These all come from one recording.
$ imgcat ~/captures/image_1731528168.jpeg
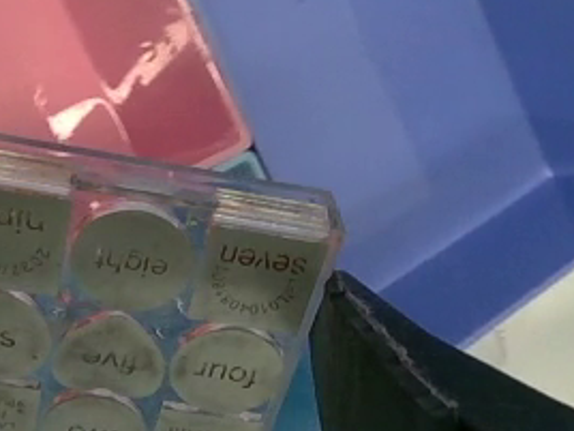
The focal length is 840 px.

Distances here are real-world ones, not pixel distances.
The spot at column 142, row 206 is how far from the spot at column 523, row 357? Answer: about 10.0 inches
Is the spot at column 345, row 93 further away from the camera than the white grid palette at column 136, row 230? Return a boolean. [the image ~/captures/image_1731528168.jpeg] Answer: true
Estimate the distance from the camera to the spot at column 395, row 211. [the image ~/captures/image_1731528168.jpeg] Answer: about 12.6 inches
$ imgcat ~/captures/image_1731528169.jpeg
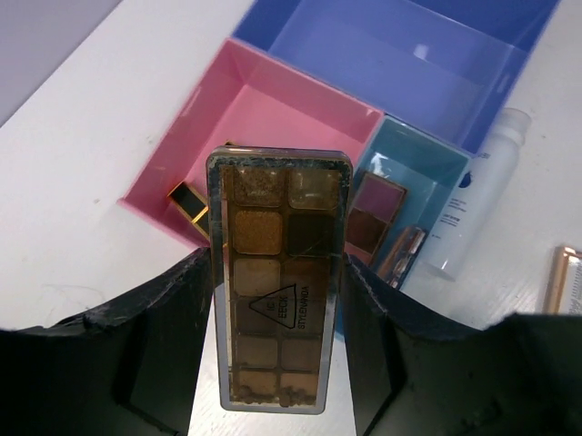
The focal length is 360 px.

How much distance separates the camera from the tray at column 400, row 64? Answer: about 14.1 inches
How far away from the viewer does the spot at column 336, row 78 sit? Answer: about 14.2 inches
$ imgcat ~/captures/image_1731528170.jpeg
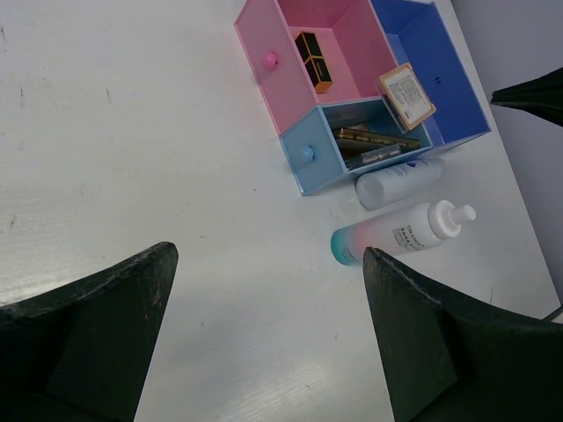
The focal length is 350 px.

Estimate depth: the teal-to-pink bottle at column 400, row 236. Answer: about 12.4 inches
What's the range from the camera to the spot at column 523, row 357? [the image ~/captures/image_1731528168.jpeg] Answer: about 13.8 inches
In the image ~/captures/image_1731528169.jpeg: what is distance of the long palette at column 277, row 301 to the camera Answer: about 5.8 inches
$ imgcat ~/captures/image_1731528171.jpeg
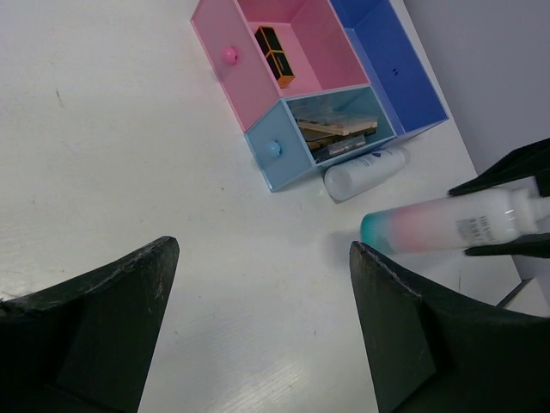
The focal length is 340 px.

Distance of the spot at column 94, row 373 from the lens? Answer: about 3.3 inches
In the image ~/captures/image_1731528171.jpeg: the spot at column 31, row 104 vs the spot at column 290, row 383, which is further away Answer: the spot at column 290, row 383
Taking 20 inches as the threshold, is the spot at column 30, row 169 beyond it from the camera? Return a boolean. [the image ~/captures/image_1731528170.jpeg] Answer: false
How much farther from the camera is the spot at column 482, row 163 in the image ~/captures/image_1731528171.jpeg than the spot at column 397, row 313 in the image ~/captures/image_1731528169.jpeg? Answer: 25.5 inches
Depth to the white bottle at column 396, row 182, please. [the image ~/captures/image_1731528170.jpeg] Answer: about 16.7 inches
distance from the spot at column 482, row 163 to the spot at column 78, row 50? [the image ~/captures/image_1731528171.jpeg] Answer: about 30.2 inches
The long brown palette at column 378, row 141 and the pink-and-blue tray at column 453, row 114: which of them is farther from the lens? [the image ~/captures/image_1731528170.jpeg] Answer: the pink-and-blue tray
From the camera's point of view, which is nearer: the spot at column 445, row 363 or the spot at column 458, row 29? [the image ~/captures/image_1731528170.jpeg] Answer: the spot at column 445, row 363
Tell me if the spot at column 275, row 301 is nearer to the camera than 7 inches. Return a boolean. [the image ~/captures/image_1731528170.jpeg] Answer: false
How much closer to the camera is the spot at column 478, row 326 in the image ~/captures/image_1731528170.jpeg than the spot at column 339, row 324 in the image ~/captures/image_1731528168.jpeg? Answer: 2.6 inches
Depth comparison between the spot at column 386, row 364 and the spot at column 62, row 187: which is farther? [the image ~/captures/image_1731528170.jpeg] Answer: the spot at column 62, row 187
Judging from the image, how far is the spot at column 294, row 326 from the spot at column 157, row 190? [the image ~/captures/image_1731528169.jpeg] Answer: about 8.4 inches
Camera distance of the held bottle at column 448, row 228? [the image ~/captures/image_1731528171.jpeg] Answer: about 10.6 inches
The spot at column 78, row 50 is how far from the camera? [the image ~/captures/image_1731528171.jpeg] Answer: about 11.9 inches
